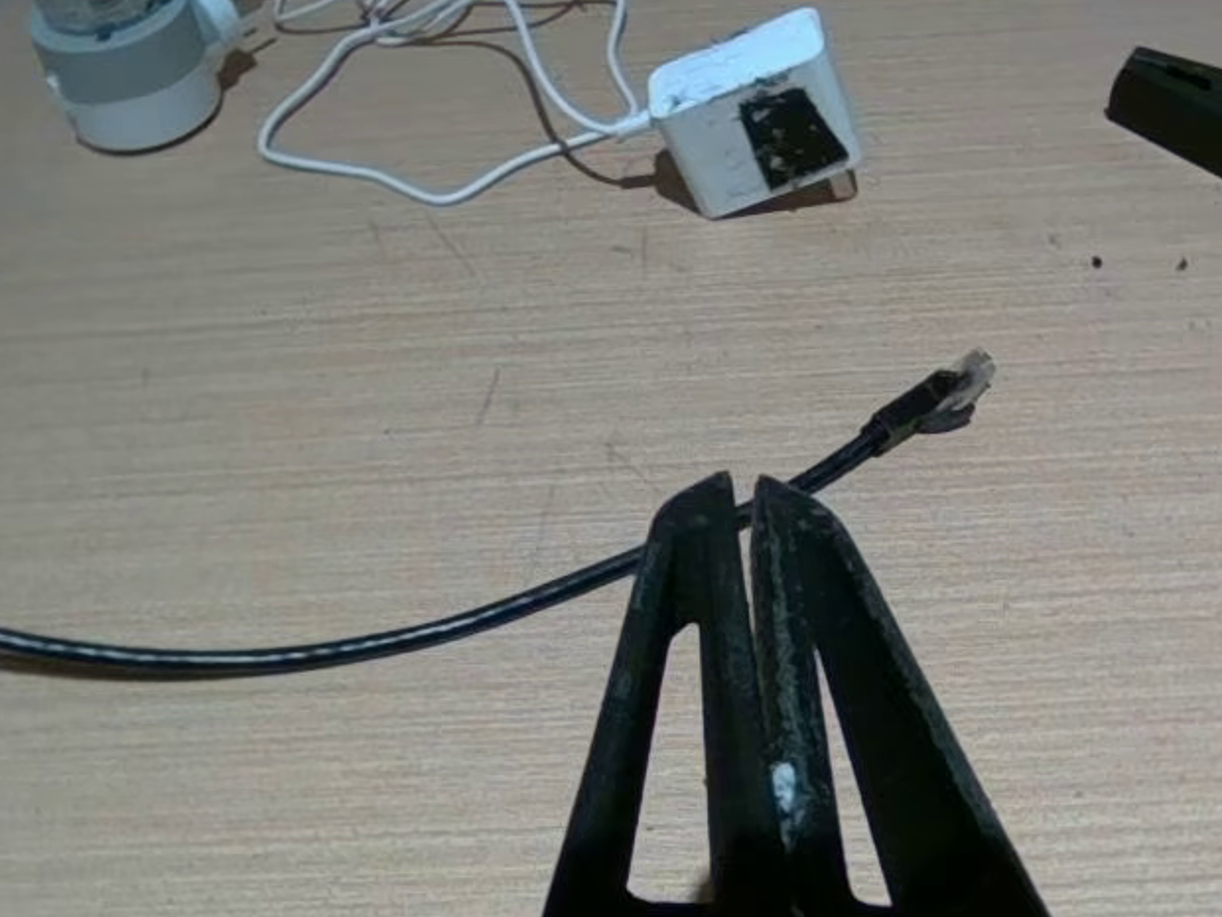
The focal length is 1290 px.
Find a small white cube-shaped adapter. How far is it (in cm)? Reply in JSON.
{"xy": [749, 107], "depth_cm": 41.6}
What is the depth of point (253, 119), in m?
0.493
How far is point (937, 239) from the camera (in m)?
0.421
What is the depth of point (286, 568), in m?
0.362
